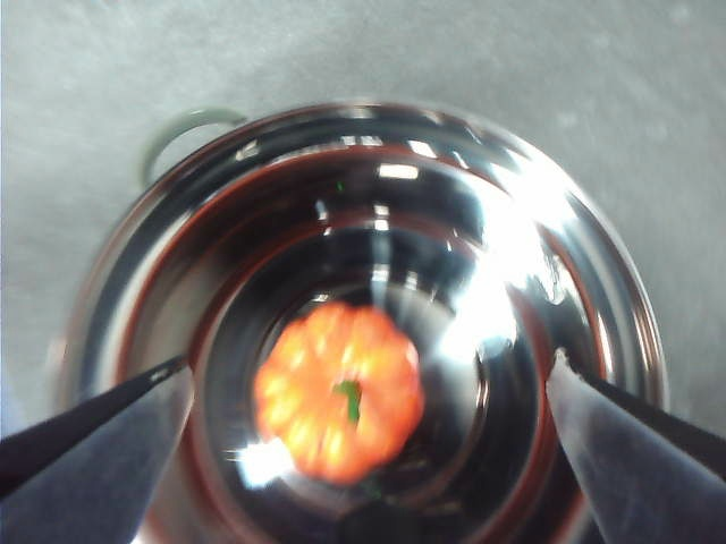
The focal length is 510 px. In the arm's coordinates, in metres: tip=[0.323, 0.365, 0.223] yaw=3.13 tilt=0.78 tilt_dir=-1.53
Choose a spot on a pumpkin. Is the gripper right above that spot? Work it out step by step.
Pumpkin: at (338, 390)
Going straight down, the gripper lands at: (378, 417)
Gap right in the image ~ -0.017 m
Gap up in the image ~ 0.011 m
Image right, in the arm's axes = (cos(yaw), sin(yaw)) = (cos(3.13), sin(3.13)) = (-1.000, 0.012)
Image up, in the arm's axes = (-sin(yaw), cos(yaw)) = (-0.012, -1.000)
Move = gap right * image right + gap up * image up = -0.017 * (-1.000, 0.012) + 0.011 * (-0.012, -1.000) = (0.017, -0.011) m
Goal = tip + move = (0.323, 0.365) + (0.017, -0.011) = (0.340, 0.354) m
Length of the move = sqrt(0.017**2 + (-0.011)**2) = 0.02025 m
Lined up (within 0.02 m)? 0.02025 >= 0.02, so no
